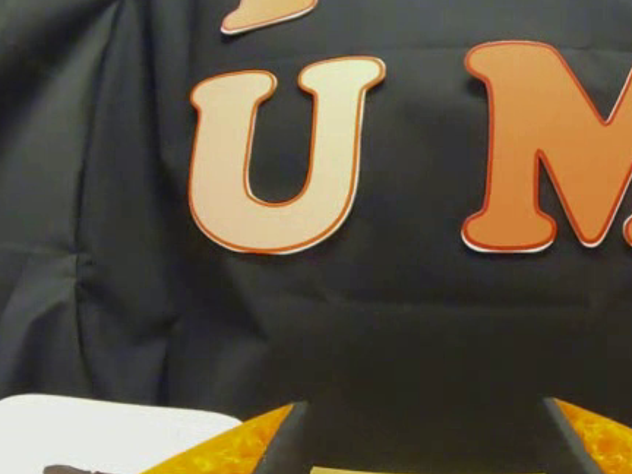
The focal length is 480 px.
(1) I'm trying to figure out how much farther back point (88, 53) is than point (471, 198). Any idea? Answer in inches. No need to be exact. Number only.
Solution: 7
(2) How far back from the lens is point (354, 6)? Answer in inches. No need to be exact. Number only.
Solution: 26
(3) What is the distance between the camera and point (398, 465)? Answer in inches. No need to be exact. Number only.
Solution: 24
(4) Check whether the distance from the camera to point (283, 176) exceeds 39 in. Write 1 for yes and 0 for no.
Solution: 0
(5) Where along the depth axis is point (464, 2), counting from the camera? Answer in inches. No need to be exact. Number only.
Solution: 23
